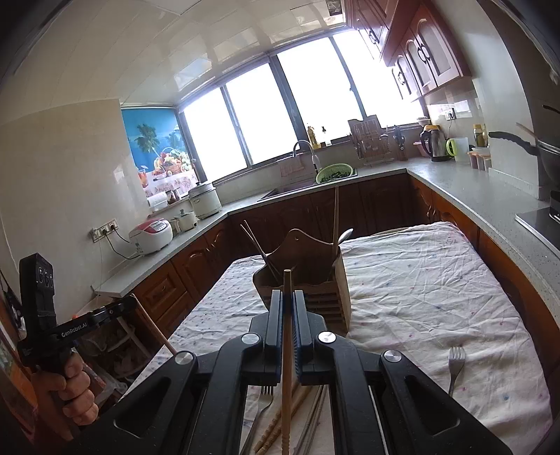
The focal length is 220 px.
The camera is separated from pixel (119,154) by 1.3 m.
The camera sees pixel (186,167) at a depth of 2.3 m.
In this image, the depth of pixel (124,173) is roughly 1.4 m.
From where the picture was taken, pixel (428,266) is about 0.4 m away.
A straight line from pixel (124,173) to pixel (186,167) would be 1.0 m long.
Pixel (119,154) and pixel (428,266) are 2.1 m apart.
